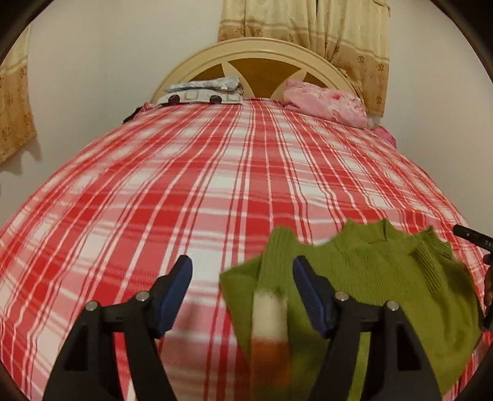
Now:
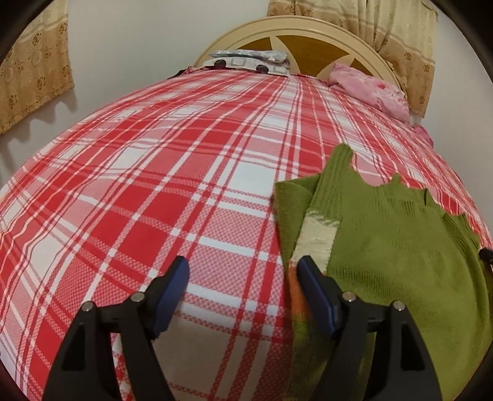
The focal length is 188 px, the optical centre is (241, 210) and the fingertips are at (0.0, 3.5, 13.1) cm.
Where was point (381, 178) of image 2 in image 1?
[334, 225]
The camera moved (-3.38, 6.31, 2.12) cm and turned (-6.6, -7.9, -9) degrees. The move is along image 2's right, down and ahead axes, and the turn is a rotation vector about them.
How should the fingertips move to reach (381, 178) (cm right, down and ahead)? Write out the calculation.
Match in image 1: (334, 225)
Lens distortion: too large to triangulate
Depth ~ 21.4 cm
Right of the camera ~ 20.3 cm
Down from the camera ~ -4.6 cm
From the fingertips = (right, down, depth) - fingertips = (20.3, -4.6, 21.4) - (0.0, 3.5, 13.1) = (20.3, -8.1, 8.3) cm
Between the fingers? no
